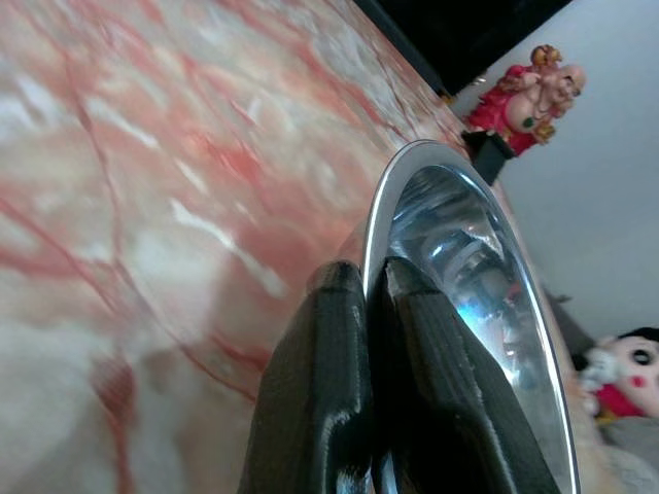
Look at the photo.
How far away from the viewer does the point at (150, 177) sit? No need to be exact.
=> About 0.19 m from the camera.
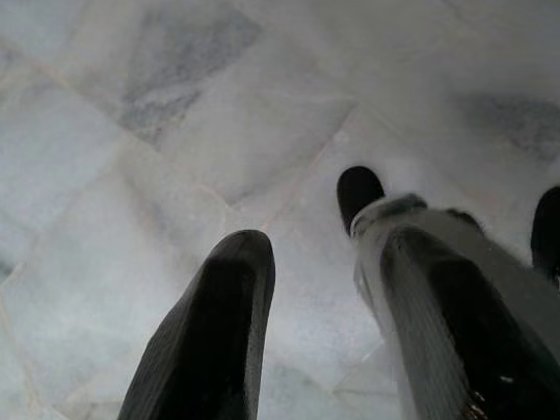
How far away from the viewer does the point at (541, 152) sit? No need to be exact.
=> About 0.62 m from the camera.
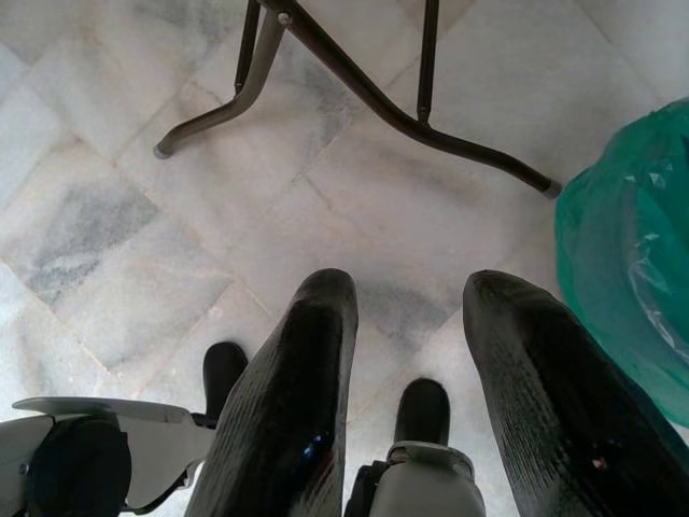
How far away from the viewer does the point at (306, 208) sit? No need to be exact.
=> About 0.70 m from the camera.
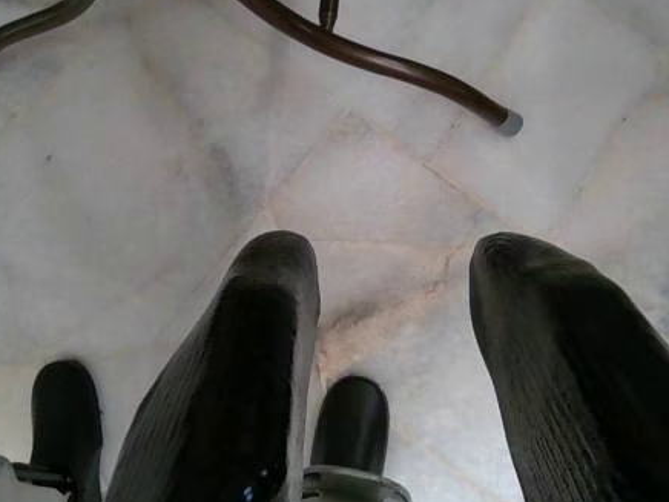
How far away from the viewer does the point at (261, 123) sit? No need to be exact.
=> About 0.71 m from the camera.
